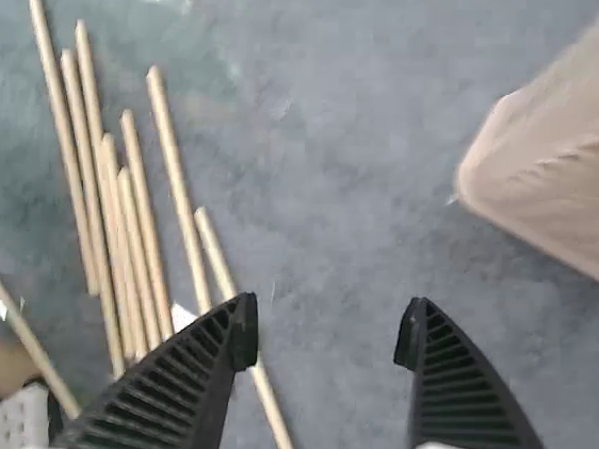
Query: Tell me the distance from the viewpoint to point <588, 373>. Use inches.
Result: 10.0 inches
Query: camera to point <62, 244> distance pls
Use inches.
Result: 10.7 inches
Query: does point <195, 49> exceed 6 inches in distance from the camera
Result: Yes
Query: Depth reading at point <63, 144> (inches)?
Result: 10.9 inches
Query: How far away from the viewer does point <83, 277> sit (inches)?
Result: 10.6 inches
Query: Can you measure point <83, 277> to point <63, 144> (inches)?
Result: 3.0 inches
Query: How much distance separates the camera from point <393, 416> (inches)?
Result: 10.2 inches
